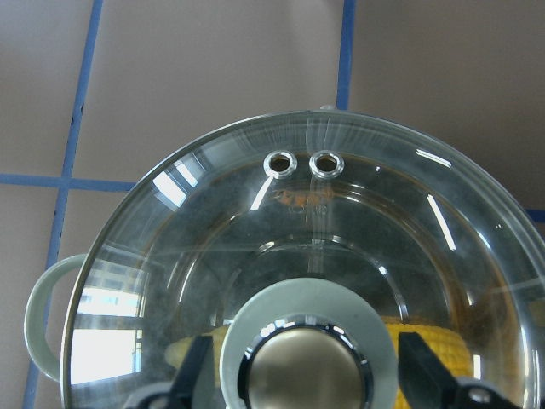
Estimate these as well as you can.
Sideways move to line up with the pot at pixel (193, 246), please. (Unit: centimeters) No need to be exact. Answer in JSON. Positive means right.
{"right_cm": -5}
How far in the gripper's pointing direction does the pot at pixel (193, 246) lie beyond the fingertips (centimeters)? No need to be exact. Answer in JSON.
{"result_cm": 4}
